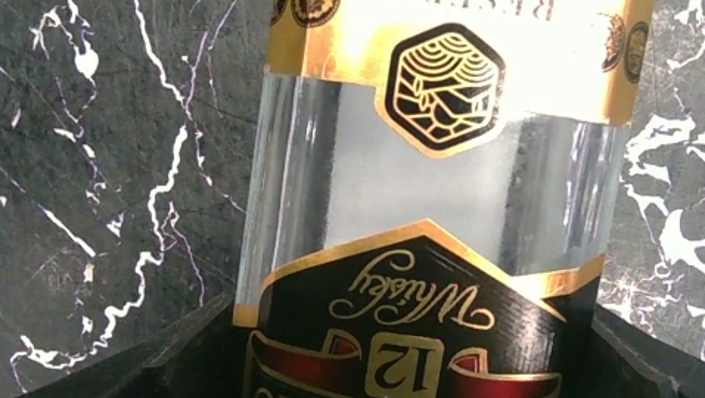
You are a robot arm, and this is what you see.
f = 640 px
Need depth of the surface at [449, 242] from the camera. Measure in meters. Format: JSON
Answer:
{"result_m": 0.100}
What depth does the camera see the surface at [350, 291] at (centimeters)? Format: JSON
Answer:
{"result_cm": 10.3}
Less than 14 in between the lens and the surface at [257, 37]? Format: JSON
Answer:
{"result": true}
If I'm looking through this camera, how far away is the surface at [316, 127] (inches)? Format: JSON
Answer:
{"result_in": 4.0}
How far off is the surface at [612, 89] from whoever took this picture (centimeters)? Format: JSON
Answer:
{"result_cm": 10.0}
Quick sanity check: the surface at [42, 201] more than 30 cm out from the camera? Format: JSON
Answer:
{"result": false}
